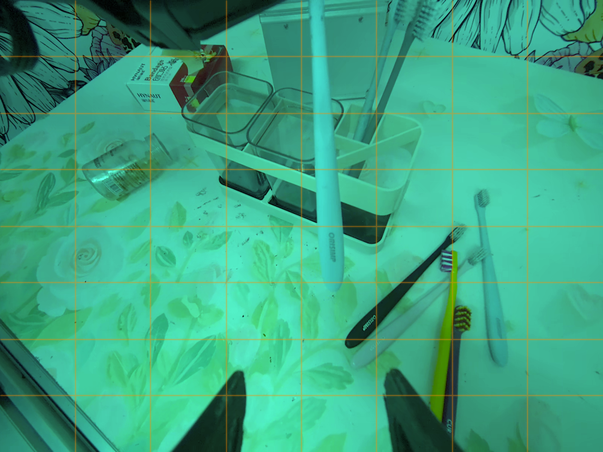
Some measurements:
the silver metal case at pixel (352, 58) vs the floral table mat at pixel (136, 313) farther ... the silver metal case
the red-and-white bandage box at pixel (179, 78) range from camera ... 0.410 m
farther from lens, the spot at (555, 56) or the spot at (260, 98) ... the spot at (555, 56)
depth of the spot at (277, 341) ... 0.259 m
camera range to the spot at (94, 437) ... 0.243 m
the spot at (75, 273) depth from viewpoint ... 0.323 m
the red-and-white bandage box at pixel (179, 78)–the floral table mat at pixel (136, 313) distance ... 0.324 m
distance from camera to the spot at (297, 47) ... 0.352 m
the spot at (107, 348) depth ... 0.277 m
